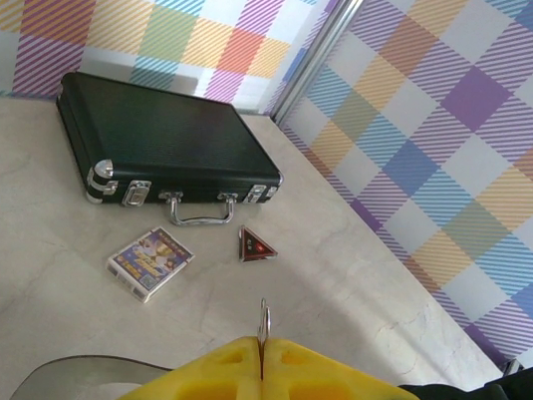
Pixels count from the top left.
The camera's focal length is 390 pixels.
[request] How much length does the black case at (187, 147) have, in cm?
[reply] 31.5 centimeters or so.
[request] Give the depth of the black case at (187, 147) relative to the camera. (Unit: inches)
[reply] The depth is 21.5 inches.
